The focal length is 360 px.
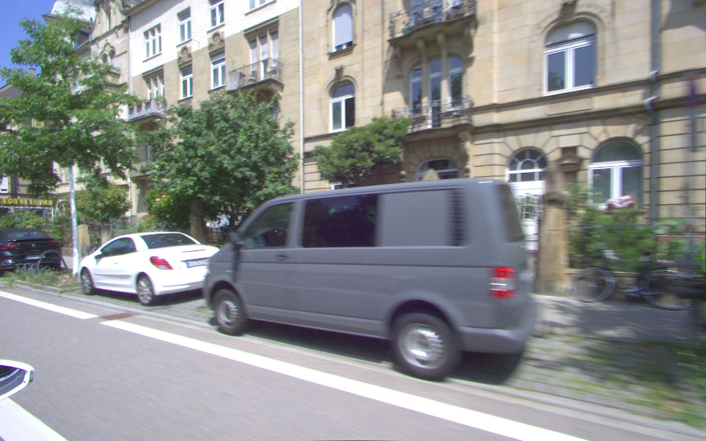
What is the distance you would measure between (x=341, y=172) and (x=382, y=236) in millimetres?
8919

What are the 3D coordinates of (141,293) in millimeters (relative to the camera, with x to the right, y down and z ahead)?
(-4246, 1275, 7246)

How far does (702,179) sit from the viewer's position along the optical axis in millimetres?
9920

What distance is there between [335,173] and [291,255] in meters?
8.42

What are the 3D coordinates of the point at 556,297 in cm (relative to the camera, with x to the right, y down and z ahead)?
(388, 128, 688)

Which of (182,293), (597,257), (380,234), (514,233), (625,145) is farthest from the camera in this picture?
(625,145)

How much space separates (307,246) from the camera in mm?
4473

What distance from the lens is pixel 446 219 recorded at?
138 inches

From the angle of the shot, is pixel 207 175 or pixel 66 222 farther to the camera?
pixel 66 222

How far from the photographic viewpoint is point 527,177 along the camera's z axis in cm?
1268

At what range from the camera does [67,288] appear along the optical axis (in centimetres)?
890

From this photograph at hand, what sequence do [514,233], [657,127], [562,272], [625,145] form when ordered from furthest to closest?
[625,145]
[657,127]
[562,272]
[514,233]

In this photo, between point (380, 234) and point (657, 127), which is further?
point (657, 127)

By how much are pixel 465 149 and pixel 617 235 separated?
636 centimetres

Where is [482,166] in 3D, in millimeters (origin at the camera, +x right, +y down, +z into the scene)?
(4704, -2134, 13140)

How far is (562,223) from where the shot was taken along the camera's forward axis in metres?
6.85

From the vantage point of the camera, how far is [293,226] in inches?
180

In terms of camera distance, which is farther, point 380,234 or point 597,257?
point 597,257

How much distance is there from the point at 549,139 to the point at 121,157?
13.2 meters

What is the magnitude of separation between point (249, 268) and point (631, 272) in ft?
21.7

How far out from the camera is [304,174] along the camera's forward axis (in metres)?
17.9

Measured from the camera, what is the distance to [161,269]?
7.03 metres

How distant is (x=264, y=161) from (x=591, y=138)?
34.2 feet
